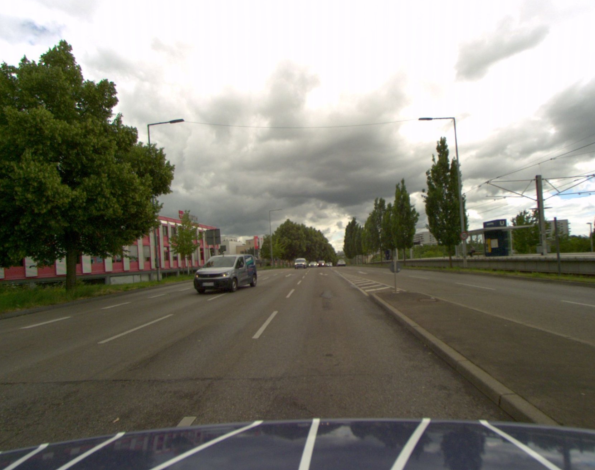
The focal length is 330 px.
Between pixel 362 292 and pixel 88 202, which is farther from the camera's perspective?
pixel 88 202

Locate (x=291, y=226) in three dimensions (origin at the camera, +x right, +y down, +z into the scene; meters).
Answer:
(-1.00, -1.75, 77.11)

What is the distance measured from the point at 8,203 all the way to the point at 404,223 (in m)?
32.0

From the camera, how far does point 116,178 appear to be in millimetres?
15380

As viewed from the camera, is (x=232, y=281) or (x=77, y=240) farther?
(x=77, y=240)

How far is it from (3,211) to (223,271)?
28.2 feet

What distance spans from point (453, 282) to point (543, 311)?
26.0ft

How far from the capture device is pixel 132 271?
38.4m

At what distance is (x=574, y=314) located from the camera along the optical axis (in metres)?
7.46

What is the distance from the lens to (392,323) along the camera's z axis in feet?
24.1

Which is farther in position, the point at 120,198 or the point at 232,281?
the point at 120,198

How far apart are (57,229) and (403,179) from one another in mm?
32311

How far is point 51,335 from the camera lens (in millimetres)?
7975

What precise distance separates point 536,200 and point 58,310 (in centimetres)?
3105

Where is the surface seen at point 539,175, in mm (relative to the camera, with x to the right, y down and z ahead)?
(19256, -4673, 24953)

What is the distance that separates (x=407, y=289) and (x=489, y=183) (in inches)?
643

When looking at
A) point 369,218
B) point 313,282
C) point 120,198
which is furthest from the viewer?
point 369,218

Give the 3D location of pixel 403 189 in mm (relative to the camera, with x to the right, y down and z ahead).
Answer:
(12326, -5131, 36933)

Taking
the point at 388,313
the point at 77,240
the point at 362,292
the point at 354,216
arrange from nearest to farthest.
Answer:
the point at 388,313 < the point at 362,292 < the point at 77,240 < the point at 354,216

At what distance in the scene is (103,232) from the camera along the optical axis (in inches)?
658

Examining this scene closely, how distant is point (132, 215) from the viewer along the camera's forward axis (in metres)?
16.3

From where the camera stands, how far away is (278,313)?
949 cm

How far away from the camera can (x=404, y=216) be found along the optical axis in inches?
1403
